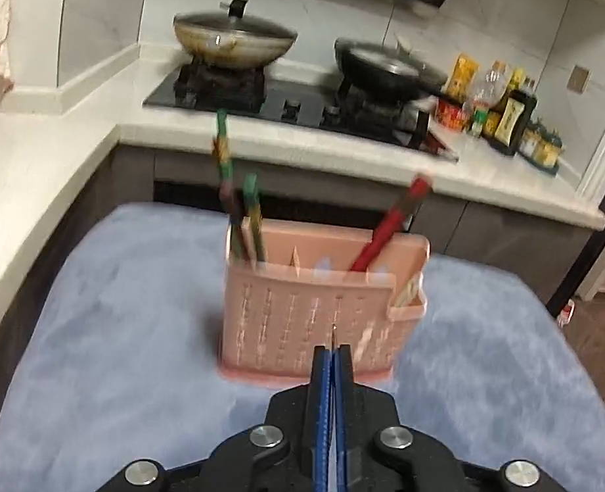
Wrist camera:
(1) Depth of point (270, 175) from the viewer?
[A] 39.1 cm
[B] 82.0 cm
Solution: [B]
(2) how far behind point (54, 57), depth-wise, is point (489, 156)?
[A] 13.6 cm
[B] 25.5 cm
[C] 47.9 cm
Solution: [C]
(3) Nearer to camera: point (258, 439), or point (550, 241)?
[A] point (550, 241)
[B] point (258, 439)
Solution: [B]
